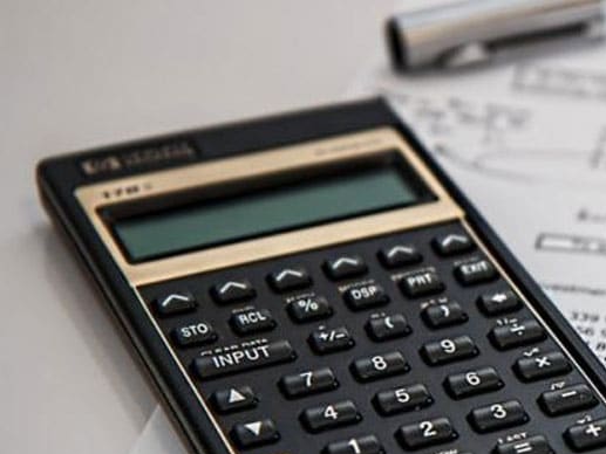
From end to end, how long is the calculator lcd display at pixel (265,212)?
About 67 millimeters.

